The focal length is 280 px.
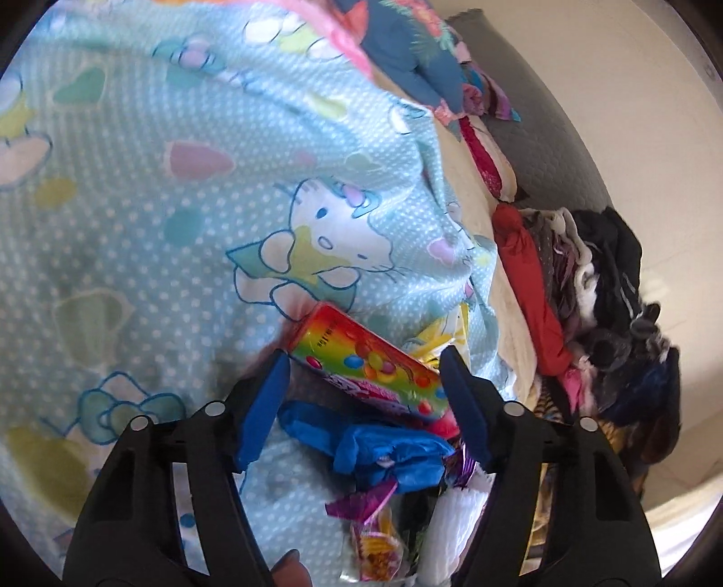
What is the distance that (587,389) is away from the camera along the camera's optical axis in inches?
25.32

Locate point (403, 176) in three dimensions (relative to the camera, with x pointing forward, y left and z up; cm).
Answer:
(21.1, -3.4, 8.9)

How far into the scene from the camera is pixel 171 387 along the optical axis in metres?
0.077

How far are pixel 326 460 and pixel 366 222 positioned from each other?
0.479 ft

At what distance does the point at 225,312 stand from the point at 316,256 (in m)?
0.064

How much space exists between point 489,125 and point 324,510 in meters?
1.612

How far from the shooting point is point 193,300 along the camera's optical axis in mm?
91

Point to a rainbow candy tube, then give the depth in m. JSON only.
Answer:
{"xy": [371, 361], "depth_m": 0.112}

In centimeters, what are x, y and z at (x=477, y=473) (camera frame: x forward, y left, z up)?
(13.6, -7.4, -11.8)

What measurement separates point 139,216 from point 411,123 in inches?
12.05

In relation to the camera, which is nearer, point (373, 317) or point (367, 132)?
point (373, 317)

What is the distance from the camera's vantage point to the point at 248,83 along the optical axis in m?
0.125

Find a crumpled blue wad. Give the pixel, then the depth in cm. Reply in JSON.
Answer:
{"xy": [389, 452], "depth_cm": 10.5}

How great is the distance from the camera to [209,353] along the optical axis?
91mm

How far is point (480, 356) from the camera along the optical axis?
0.888 feet

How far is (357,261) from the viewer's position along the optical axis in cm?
16.5

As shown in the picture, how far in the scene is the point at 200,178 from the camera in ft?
0.318

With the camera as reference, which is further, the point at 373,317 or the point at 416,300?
the point at 416,300

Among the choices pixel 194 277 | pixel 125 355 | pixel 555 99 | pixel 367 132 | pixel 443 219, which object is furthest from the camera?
pixel 555 99
